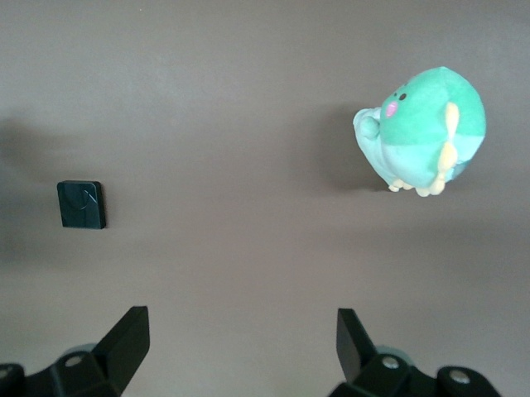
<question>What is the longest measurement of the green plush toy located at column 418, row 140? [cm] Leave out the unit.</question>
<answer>16.1</answer>
